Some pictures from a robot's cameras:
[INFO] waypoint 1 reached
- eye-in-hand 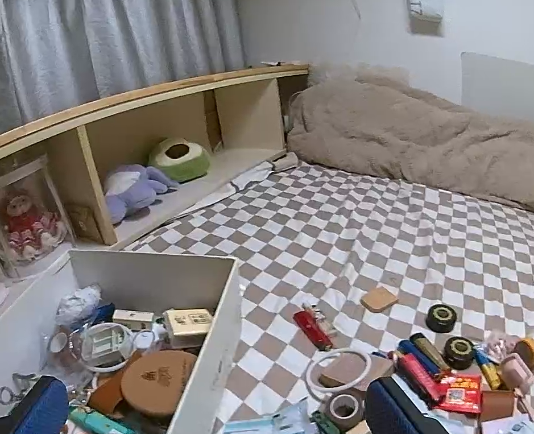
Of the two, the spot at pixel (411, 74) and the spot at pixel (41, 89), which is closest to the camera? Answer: spot at pixel (41, 89)
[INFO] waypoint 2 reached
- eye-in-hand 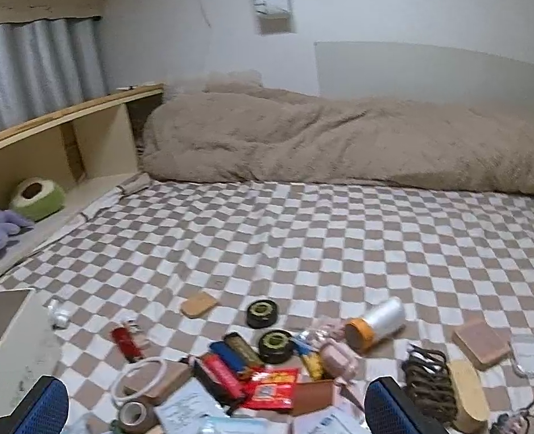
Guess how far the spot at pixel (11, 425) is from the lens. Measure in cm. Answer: 6.0
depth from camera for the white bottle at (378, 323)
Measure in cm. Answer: 41.6
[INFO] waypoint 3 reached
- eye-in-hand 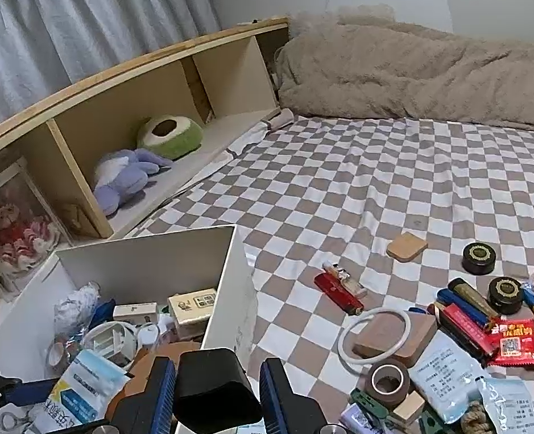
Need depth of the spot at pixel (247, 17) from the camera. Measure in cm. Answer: 125.8
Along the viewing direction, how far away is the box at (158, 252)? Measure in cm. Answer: 39.6
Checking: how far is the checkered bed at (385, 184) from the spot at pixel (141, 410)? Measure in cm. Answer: 61.4
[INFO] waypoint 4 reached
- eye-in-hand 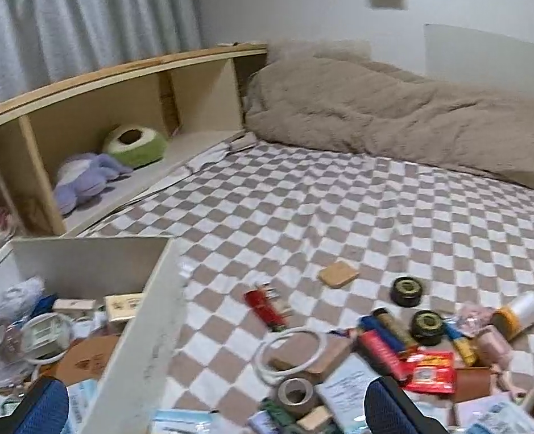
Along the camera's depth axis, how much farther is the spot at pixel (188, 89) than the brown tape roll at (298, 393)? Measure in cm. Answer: 82.0
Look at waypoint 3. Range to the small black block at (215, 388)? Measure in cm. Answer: 10.0
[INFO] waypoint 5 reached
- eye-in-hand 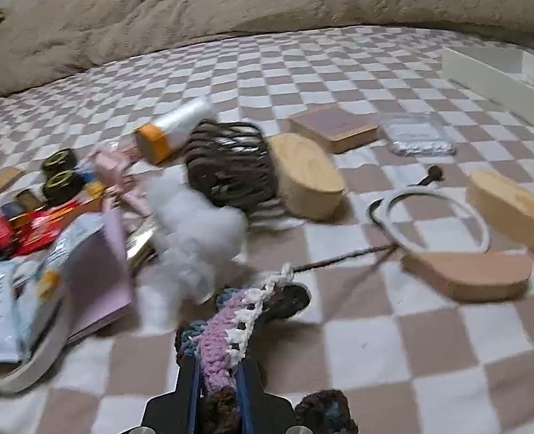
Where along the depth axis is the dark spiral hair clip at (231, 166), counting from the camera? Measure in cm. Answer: 21.4
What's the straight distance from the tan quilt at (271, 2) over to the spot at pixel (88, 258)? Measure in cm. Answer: 79.6
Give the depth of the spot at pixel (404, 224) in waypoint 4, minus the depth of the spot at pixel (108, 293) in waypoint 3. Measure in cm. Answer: 19.5
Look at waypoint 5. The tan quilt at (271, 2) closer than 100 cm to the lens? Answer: Yes
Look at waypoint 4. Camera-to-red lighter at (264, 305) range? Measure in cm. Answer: 45.4
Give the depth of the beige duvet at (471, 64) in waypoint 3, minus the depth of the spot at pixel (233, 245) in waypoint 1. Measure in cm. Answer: 10.5
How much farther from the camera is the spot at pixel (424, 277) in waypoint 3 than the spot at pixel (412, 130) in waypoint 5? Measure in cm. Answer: 8.5
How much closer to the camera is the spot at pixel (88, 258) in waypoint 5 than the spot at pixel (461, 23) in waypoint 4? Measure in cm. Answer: 72.3
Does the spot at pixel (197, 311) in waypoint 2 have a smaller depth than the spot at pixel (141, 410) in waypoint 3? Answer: No
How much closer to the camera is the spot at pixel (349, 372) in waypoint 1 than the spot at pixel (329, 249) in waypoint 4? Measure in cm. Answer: 20.3
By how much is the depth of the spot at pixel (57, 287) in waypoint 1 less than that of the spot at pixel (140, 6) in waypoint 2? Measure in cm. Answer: 77.4
